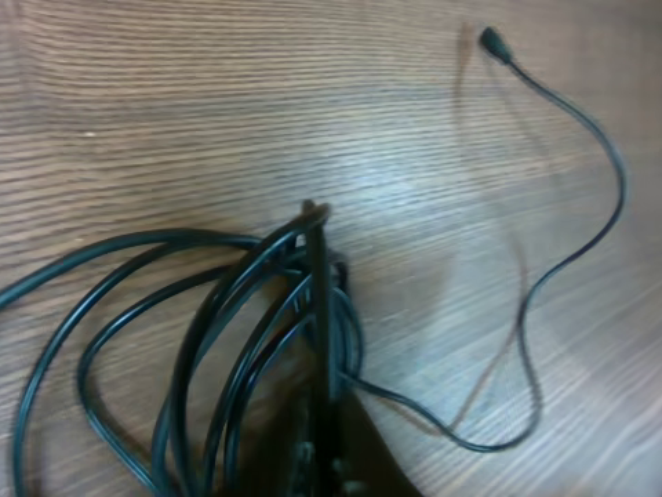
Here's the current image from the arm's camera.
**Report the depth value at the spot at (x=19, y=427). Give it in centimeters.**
Approx. 12.7 cm.

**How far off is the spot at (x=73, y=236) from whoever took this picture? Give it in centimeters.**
Approx. 13.6 cm.

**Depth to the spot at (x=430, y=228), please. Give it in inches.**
Approx. 8.9 in.

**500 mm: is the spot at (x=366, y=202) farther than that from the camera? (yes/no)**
No.

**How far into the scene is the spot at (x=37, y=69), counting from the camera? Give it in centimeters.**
Approx. 13.0 cm.

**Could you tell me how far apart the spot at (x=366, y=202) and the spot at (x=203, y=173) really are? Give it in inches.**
Approx. 3.0 in.

